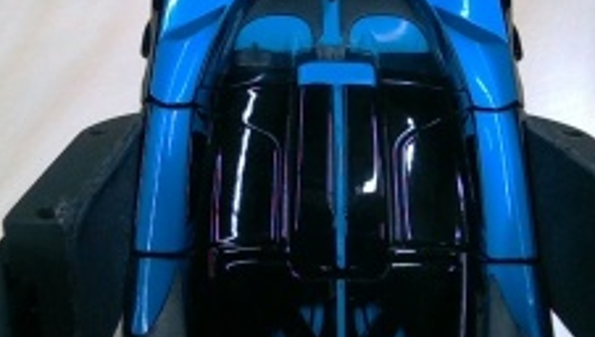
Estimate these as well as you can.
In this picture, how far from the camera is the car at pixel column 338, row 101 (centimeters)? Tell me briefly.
Estimated at 7.9 cm.
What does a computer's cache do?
It keeps frequently used data close at hand so it can be reached faster.
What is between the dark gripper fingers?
A blue and black toy car
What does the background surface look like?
It is a pale, whitish surface with a slight pink tint.
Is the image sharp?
No, a bit blurry
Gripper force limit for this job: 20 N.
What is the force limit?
The gripper force limit is 20 N.
